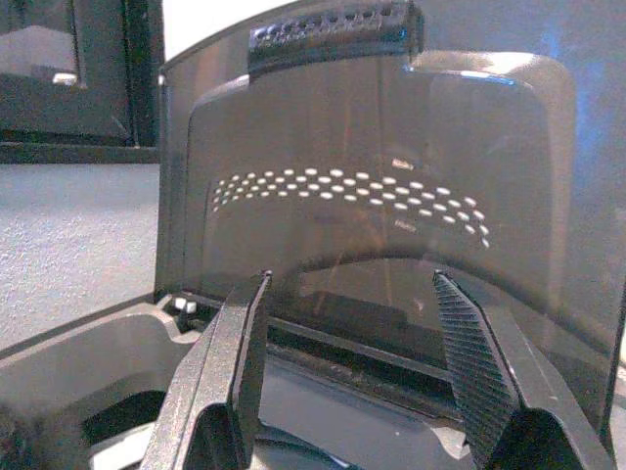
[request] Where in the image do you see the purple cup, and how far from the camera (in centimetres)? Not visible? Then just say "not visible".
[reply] not visible
[request] Find the raised lid. Give the pixel, then the depth in centimetres. Not visible? Then just say "not visible".
[reply] <373, 196>, 30.3 centimeters
